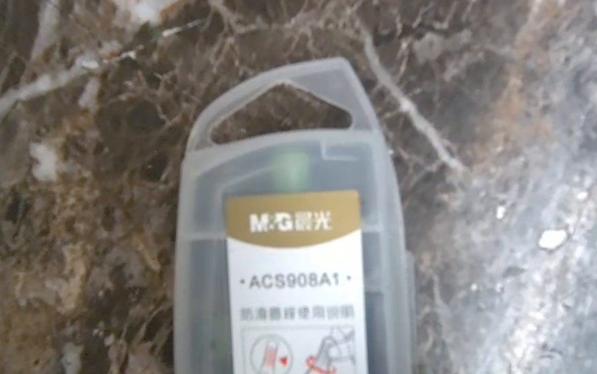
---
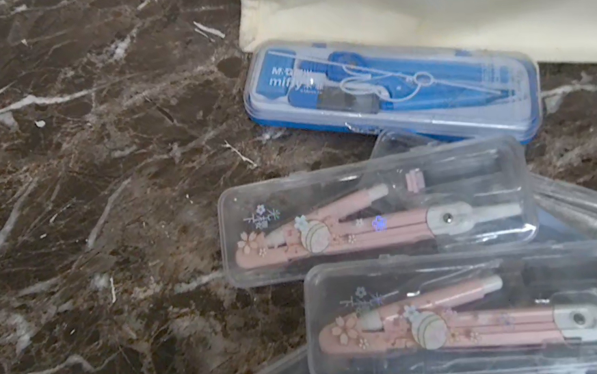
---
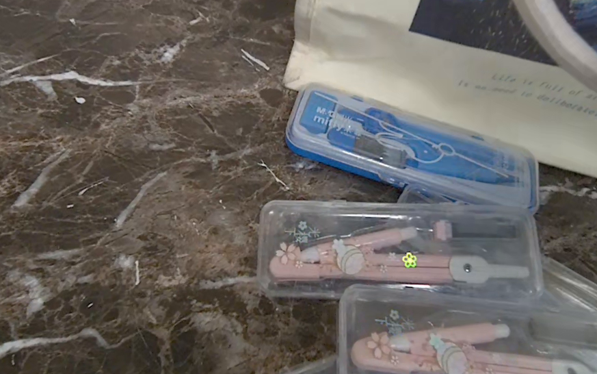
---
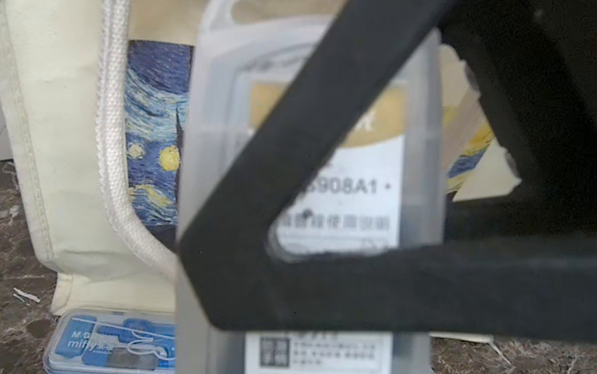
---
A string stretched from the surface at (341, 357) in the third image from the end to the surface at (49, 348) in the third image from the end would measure 144 mm.
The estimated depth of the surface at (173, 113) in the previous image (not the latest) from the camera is 290 mm.
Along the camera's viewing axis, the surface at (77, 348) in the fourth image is 318 mm out.
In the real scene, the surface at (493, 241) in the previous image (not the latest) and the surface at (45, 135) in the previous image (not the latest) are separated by 254 mm, point to point.
